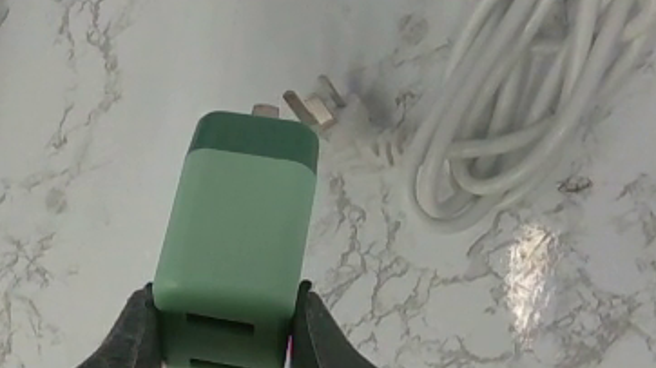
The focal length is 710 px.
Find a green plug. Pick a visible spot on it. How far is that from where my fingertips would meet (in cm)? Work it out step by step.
Where the fingertips would meet: pixel (230, 305), depth ~ 14.9 cm
Green plug: pixel (240, 214), depth ~ 13.3 cm
Forward = object depth - fingertip depth = 13.3 - 14.9 = -1.6 cm
Right of the fingertips ~ 0.2 cm
Down from the fingertips ~ -1.9 cm
Straight-line distance = sqrt(forward**2 + right**2 + down**2) = sqrt((-1.6)**2 + 0.2**2 + (-1.9)**2) = 2.5 cm
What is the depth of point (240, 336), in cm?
12.9
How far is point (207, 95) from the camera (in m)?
0.339
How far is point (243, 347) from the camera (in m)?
0.131
